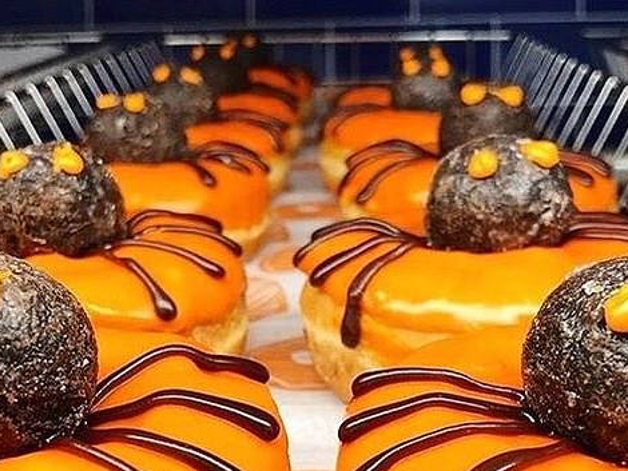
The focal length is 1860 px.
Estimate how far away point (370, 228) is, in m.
0.497
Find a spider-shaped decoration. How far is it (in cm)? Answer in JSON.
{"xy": [76, 219], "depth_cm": 45.8}
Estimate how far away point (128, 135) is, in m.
0.551
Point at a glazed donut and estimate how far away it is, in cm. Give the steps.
Location: (454, 262)
Edges: (305, 328), (620, 216)
Span in the image = √((620 - 305)² + (328 - 216)²) = 334 px
True span ≈ 8.3 cm
Distance = focal length · true span / span in the image = 1860 · 8.3 / 334 = 46.2 cm
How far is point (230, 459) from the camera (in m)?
0.364
